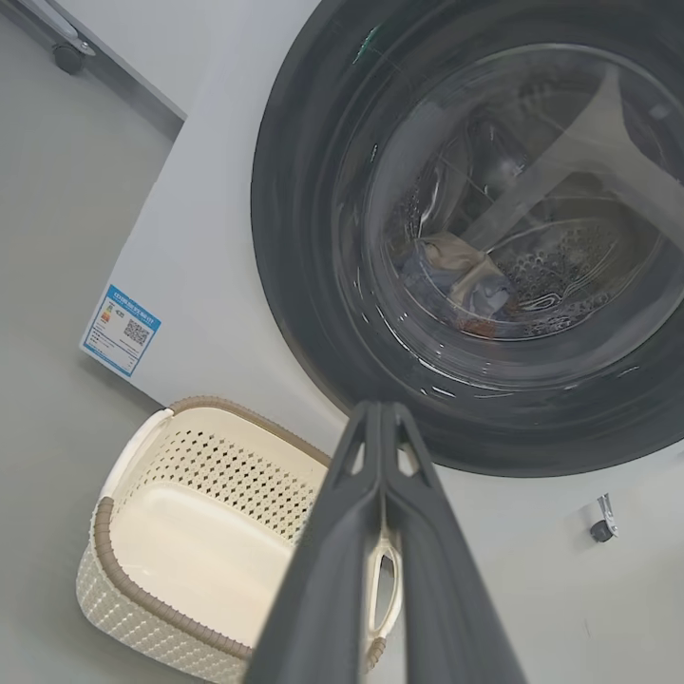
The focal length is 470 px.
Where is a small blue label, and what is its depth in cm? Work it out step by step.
Location: (122, 331)
Edges: (94, 316), (147, 347)
Apparent size = √((147 - 94)² + (347 - 316)²) = 61 px
True size ≈ 6.3 cm
Distance = focal length · true size / apparent size = 470 · 6.3 / 61 = 48.5 cm
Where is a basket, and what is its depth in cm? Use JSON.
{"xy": [210, 487], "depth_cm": 50.2}
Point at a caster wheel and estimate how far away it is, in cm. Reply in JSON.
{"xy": [66, 58], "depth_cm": 81.7}
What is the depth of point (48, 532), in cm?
40.6
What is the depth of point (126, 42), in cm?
80.8
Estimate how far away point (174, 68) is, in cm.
81.5
